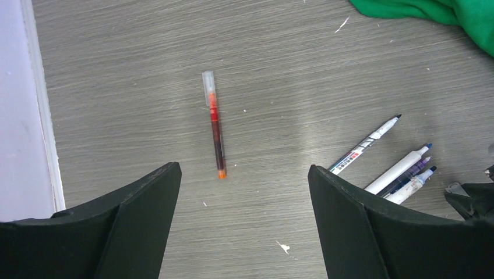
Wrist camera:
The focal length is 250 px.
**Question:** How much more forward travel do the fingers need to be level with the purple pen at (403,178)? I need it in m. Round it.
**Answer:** About 0.07 metres

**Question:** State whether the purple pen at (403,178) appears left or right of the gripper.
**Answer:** Right

